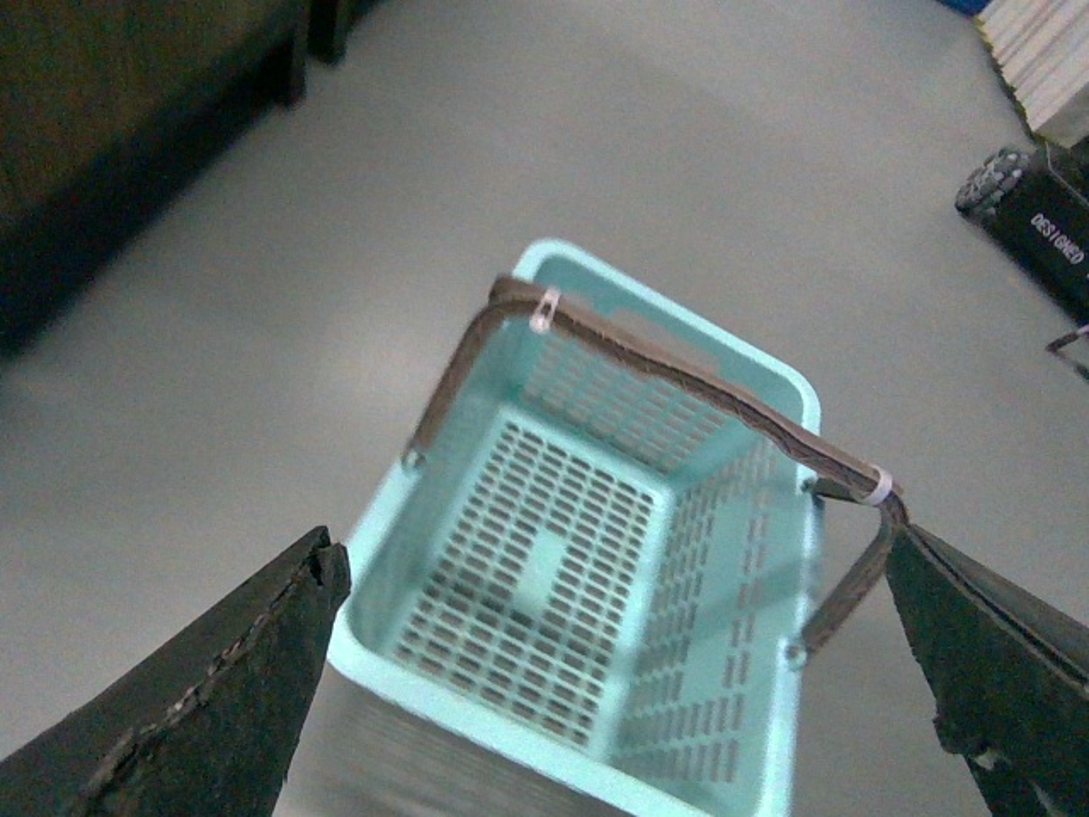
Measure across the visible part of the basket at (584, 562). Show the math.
Physical size ≈ 26.2 cm
Edges: (415, 438), (793, 642)
Size in pixels = √((793 - 415)² + (642 - 438)²) = 430 px
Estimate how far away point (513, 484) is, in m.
0.659
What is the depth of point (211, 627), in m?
0.077
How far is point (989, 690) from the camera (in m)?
0.080
